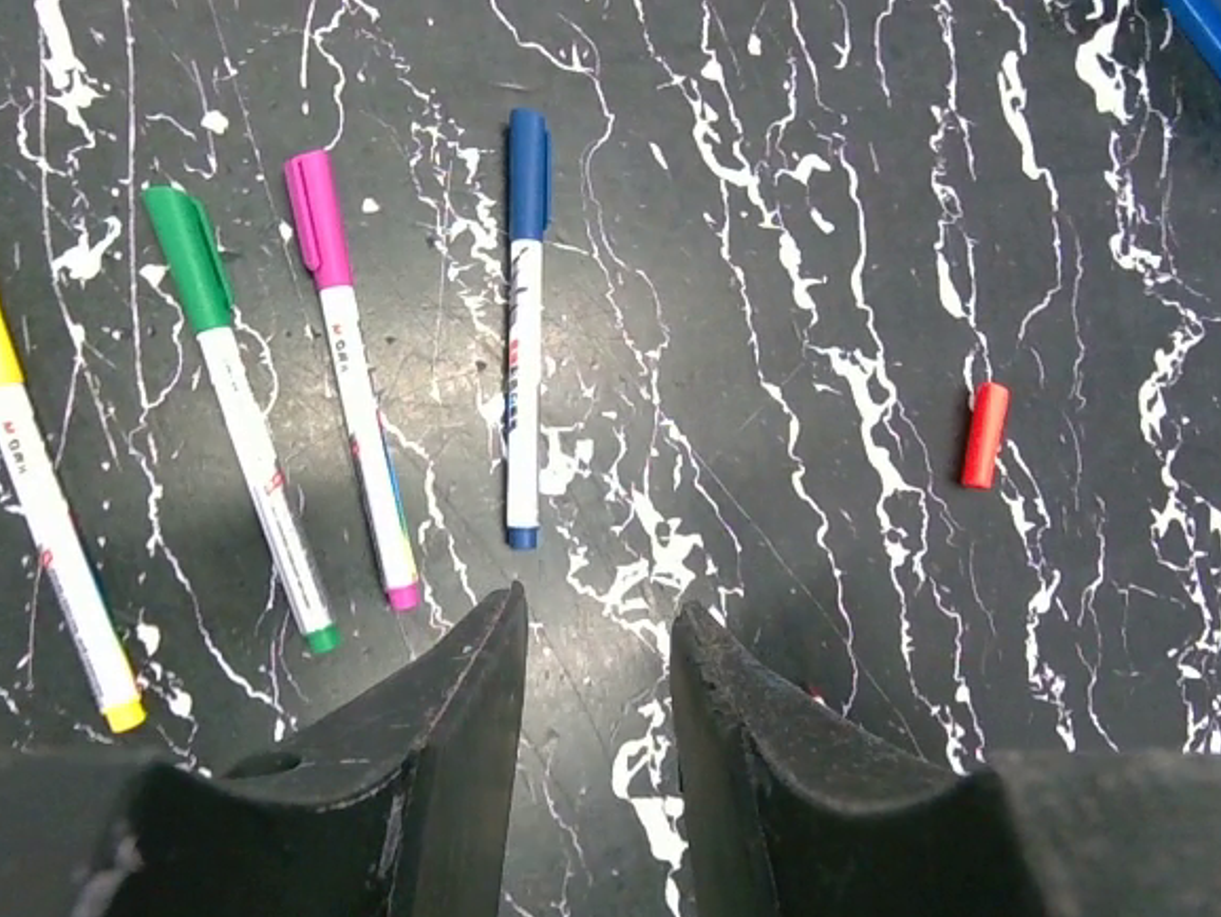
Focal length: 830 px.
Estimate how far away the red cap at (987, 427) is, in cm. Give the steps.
Physical size ≈ 4.1 cm
Endpoints: (978, 486), (995, 384)
Size in the image = √((995 − 978)² + (486 − 384)²) = 103 px
Distance from the camera = focal length × physical size / size in the image = 830 × 4.1 / 103 = 33.0 cm
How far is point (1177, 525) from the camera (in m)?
0.382
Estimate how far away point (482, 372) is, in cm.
27.1
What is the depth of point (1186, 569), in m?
0.385
